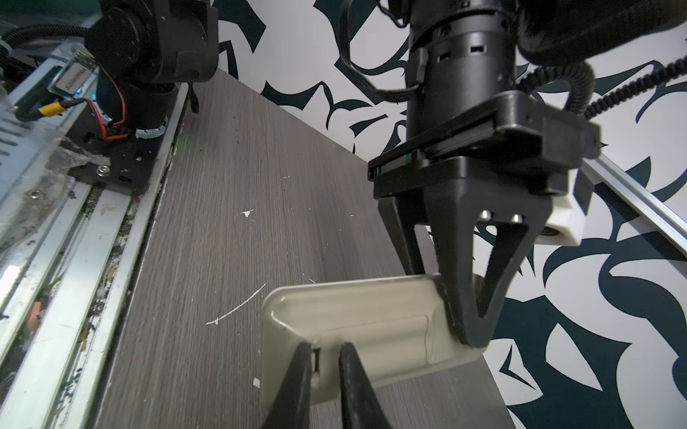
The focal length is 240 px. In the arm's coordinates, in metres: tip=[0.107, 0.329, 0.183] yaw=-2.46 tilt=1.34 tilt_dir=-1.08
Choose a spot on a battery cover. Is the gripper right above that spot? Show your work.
Battery cover: at (371, 331)
Where the gripper would land: (325, 354)
Error right in the picture: about 0.011 m
Error up in the picture: about 0.006 m
Picture right, in the arm's axes = (cos(yaw), sin(yaw)) = (cos(-2.46), sin(-2.46)) = (-0.777, -0.630)
Picture up, in the arm's axes = (-sin(yaw), cos(yaw)) = (0.630, -0.777)
Move = error right * picture right + error up * picture up = 0.011 * (-0.777, -0.630) + 0.006 * (0.630, -0.777) = (-0.005, -0.012) m
Target = tip + move = (0.107, 0.329) + (-0.005, -0.012) = (0.102, 0.317) m
Distance to move = sqrt((-0.005)^2 + (-0.012)^2) = 0.013 m
Lined up (within 0.02 m)? 0.013 < 0.02, so yes
